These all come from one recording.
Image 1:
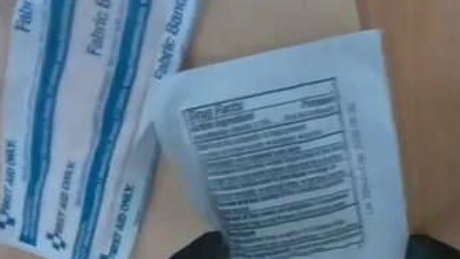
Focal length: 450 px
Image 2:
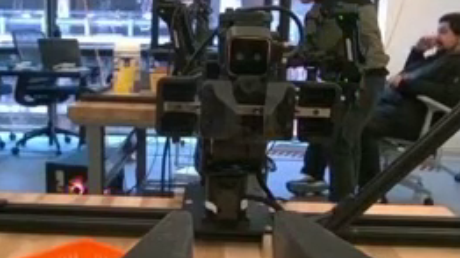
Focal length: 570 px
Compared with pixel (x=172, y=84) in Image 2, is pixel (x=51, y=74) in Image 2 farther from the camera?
yes
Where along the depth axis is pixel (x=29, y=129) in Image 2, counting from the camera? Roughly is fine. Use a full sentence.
From the lens, pixel (x=29, y=129) in Image 2 is about 457 cm away.
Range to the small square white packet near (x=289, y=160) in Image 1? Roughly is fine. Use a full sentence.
The distance between the camera and the small square white packet near (x=289, y=160) in Image 1 comes out to 9 cm.
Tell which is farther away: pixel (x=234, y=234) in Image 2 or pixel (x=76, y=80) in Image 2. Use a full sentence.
As for pixel (x=234, y=234) in Image 2 and pixel (x=76, y=80) in Image 2, the farther away is pixel (x=76, y=80) in Image 2.
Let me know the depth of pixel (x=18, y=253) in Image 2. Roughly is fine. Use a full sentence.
The camera sees pixel (x=18, y=253) in Image 2 at a depth of 69 cm.
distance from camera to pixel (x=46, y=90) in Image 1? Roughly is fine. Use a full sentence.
The depth at pixel (x=46, y=90) in Image 1 is 10 cm.
